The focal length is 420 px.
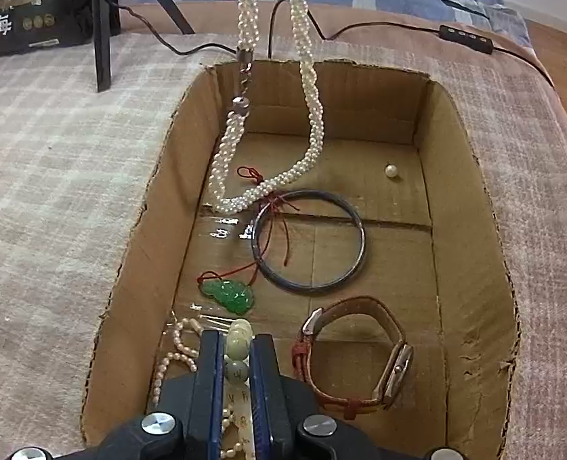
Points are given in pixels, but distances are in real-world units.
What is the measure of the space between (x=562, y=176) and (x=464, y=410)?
0.224m

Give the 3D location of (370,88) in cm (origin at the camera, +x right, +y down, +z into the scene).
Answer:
(6.4, -10.0, 28.3)

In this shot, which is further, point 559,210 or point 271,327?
point 559,210

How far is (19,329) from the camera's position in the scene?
0.221 metres

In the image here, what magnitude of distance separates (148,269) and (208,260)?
52mm

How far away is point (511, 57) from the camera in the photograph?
0.424 metres

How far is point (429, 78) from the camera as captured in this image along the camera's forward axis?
26.7cm

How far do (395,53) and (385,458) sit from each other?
0.418 metres

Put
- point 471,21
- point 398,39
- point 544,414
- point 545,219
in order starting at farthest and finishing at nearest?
1. point 471,21
2. point 398,39
3. point 545,219
4. point 544,414

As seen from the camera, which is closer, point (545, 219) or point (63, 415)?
point (63, 415)

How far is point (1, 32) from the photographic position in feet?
1.402

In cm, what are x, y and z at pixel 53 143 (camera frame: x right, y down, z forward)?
(-20.4, -7.9, 32.8)

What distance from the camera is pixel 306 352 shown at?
0.189 metres

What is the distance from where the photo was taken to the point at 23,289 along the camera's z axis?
0.781 feet

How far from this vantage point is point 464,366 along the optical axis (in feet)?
0.629

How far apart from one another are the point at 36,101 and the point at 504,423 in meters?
0.478

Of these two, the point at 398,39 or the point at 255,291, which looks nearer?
the point at 255,291

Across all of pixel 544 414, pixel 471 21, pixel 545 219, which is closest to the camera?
pixel 544 414

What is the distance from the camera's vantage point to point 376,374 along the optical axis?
8.05 inches

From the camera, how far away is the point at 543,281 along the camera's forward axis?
9.38 inches

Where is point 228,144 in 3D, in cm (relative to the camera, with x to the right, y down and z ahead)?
(-2.5, -3.9, 18.7)

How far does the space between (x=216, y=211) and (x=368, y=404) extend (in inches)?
6.14

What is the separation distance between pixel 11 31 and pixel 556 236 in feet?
2.118
